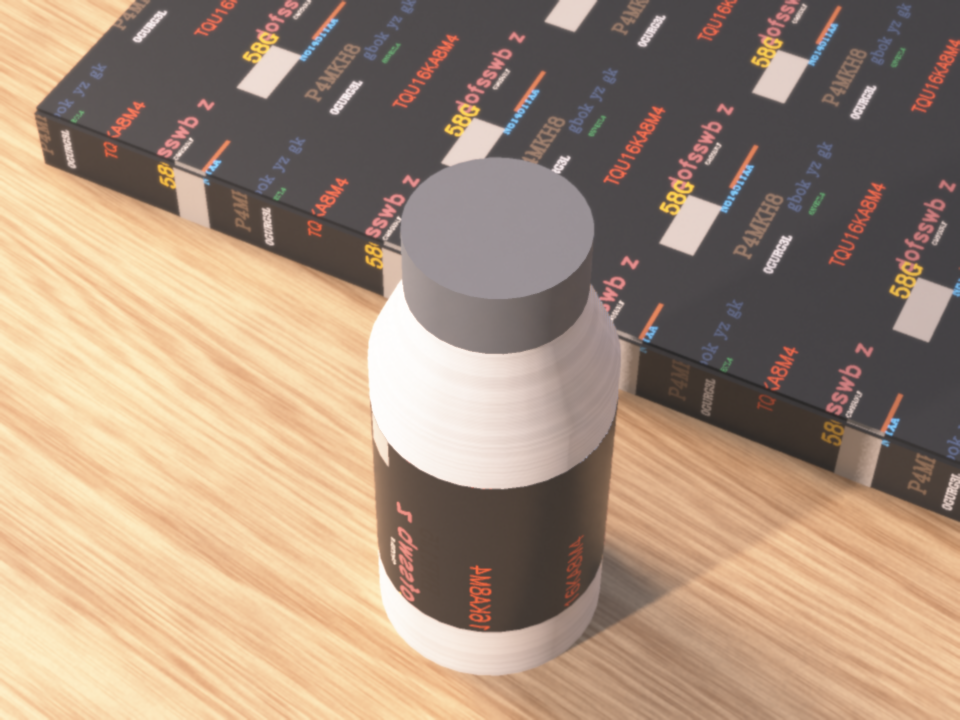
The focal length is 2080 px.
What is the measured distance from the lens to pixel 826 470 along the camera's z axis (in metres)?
0.415

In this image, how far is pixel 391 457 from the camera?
0.347 meters

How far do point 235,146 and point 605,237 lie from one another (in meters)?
0.083

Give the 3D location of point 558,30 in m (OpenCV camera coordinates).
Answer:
(0.018, -0.075, 0.473)

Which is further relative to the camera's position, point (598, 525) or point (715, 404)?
point (715, 404)

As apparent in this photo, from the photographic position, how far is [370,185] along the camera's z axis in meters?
0.441

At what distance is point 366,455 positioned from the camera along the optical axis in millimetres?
416

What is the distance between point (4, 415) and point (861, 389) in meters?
0.172

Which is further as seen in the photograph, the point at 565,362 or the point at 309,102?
the point at 309,102

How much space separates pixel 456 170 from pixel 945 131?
0.164m

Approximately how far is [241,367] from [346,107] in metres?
0.066

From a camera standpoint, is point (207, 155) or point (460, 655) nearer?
point (460, 655)

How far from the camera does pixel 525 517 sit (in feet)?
1.136

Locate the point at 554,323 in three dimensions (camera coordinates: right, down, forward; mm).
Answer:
(12, -6, 321)

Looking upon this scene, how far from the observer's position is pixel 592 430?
0.339m

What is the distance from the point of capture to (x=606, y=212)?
43.7 cm

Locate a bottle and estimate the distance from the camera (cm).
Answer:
(493, 419), 32.9 cm

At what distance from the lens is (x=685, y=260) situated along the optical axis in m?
0.428
